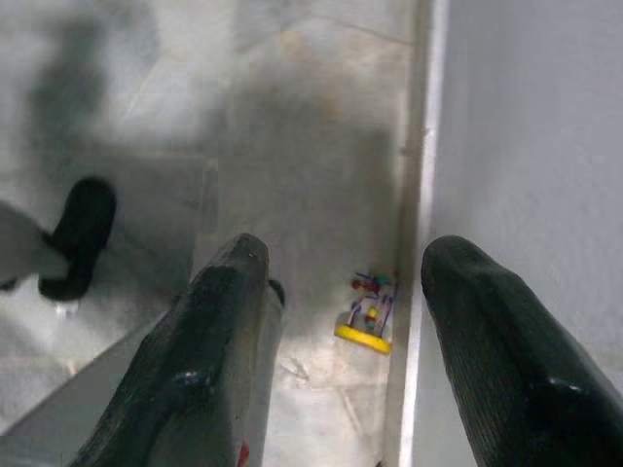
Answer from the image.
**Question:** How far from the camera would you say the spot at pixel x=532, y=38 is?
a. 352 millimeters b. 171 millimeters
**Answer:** a.

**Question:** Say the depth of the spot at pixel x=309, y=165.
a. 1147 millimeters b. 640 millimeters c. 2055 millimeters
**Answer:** b.

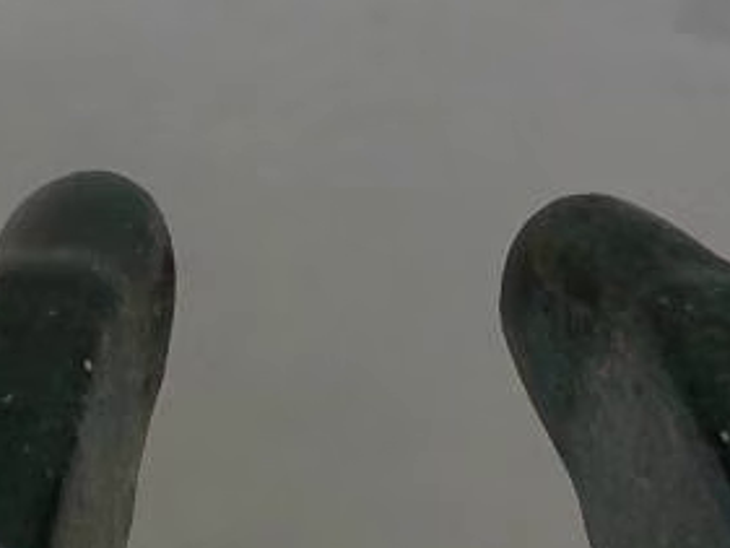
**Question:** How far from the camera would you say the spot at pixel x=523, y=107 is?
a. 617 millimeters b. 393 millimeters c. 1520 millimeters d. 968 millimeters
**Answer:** b.

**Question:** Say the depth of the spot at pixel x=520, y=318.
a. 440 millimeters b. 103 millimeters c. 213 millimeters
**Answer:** b.

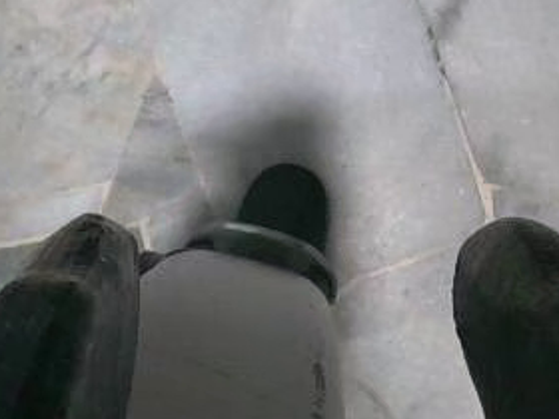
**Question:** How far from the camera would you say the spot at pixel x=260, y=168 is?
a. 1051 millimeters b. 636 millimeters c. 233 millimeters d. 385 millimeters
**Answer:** b.

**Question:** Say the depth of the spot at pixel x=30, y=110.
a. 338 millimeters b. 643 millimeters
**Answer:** b.

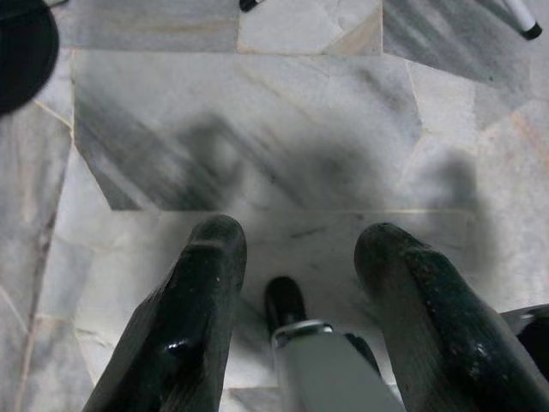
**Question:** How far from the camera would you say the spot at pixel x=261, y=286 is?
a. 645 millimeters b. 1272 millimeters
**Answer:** a.

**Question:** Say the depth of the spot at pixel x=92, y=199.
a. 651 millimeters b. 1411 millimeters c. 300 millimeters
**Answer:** a.

